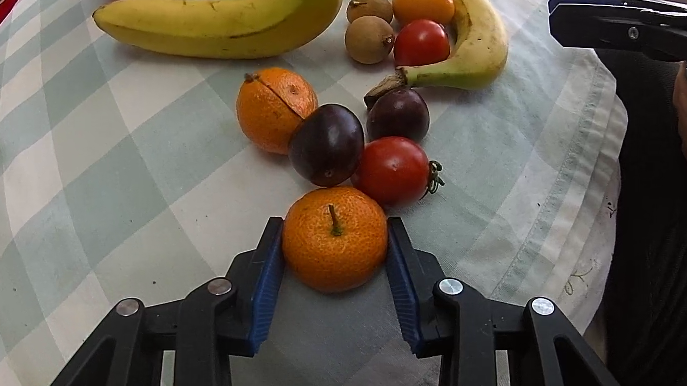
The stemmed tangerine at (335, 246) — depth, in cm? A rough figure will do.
The stemmed tangerine at (335, 246) sits about 10 cm away.
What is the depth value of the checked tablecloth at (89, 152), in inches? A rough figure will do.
6 in from the camera.
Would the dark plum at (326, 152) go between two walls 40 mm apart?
Yep
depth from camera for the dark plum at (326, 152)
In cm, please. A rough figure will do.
About 11 cm.
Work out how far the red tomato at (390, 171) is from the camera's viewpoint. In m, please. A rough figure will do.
0.12 m or so.
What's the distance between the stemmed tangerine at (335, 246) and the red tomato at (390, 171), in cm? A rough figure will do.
That's roughly 4 cm.
